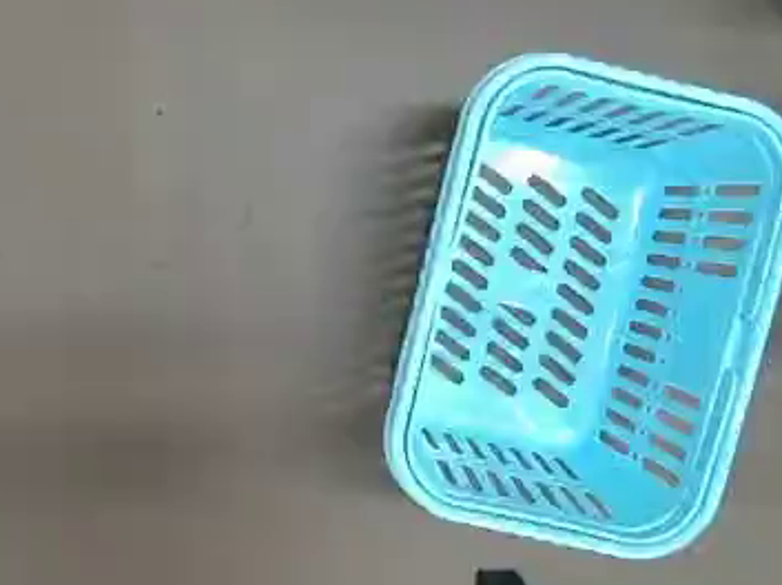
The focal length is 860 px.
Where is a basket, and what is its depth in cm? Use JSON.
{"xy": [543, 278], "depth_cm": 63.3}
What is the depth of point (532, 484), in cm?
56.6
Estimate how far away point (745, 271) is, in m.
0.51
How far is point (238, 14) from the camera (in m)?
0.61
